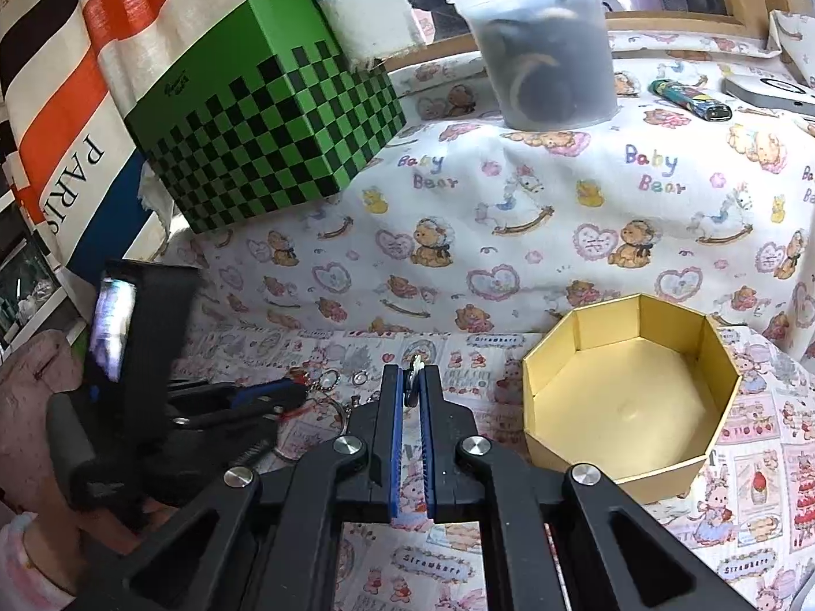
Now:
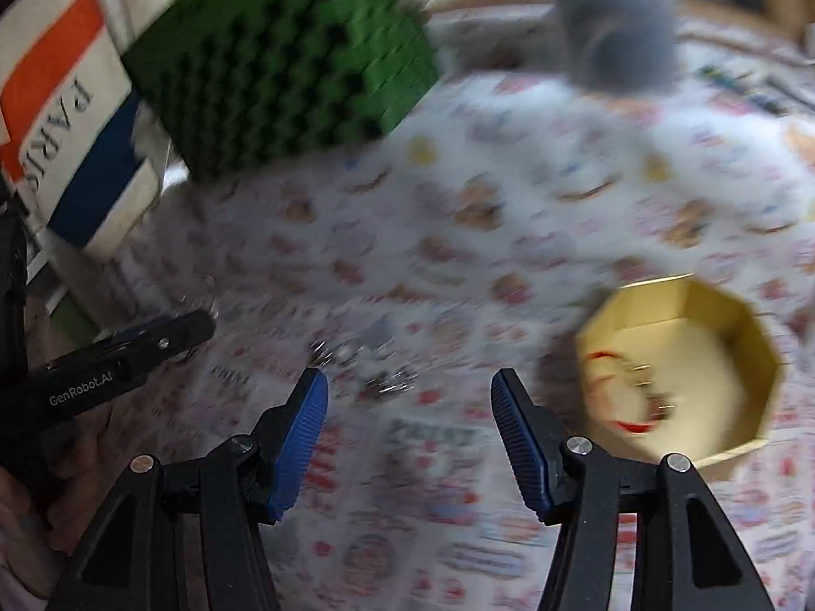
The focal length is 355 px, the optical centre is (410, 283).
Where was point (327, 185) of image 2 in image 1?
[303, 233]
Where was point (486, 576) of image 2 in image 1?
[431, 578]
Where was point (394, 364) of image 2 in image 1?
[368, 389]
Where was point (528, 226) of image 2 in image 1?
[478, 260]
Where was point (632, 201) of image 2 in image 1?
[574, 227]
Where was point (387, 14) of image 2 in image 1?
[337, 81]
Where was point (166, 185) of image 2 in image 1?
[172, 232]
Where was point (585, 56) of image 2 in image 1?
[514, 96]
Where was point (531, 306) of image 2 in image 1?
[492, 334]
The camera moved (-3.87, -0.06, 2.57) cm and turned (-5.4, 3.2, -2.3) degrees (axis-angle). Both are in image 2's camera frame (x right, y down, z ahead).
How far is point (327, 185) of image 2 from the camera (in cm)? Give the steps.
Same point in image 1: (303, 233)
Lens distortion: small
Without the rotation = (303, 233) rotated by (5.4, -3.2, 2.3) degrees = (282, 192)
Shift in x = 282 - 327 = -45 px
Pixels from centre = 282 - 410 = -128 px
Depth = (focal length * move right - pixels from centre * move ahead) / shift = (355 * (-3.87) - (-128) * 2.57) / (-45) = (-1373.85 - (-328.96)) / (-45) = -1044.89 / (-45) = 23.2 cm
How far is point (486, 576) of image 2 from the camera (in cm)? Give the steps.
Same point in image 1: (431, 578)
Lens distortion: too large to triangulate
Estimated depth: about 12.3 cm
